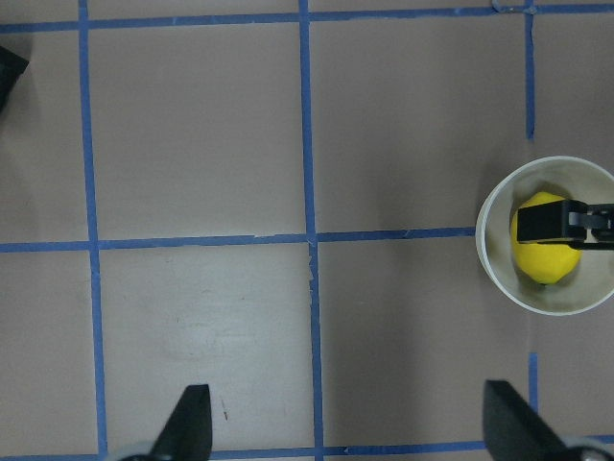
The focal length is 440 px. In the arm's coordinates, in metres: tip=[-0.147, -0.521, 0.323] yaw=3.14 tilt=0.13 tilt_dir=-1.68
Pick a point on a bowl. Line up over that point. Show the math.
Bowl: at (494, 279)
Spot straight below the gripper: (319, 288)
Error right in the picture ~ 0.162 m
Error up in the picture ~ 0.013 m
Picture right, in the arm's axes = (cos(yaw), sin(yaw)) = (cos(3.14), sin(3.14)) = (-1.000, 0.002)
Picture up, in the arm's axes = (-sin(yaw), cos(yaw)) = (-0.002, -1.000)
Move = error right * picture right + error up * picture up = 0.162 * (-1.000, 0.002) + 0.013 * (-0.002, -1.000) = (-0.162, -0.013) m
Goal = tip + move = (-0.147, -0.521) + (-0.162, -0.013) = (-0.309, -0.534) m
Length of the move = sqrt((-0.162)**2 + (-0.013)**2) = 0.163 m
Lined up already (within 0.02 m)? 0.163 >= 0.02, so no
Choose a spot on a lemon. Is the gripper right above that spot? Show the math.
Lemon: at (542, 254)
Spot straight below the gripper: (319, 288)
Error right in the picture ~ 0.217 m
Error up in the picture ~ 0.034 m
Picture right, in the arm's axes = (cos(yaw), sin(yaw)) = (cos(3.14), sin(3.14)) = (-1.000, 0.002)
Picture up, in the arm's axes = (-sin(yaw), cos(yaw)) = (-0.002, -1.000)
Move = error right * picture right + error up * picture up = 0.217 * (-1.000, 0.002) + 0.034 * (-0.002, -1.000) = (-0.217, -0.034) m
Goal = tip + move = (-0.147, -0.521) + (-0.217, -0.034) = (-0.364, -0.555) m
Length of the move = sqrt((-0.217)**2 + (-0.034)**2) = 0.220 m
Lined up (within 0.02 m)? 0.220 >= 0.02, so no
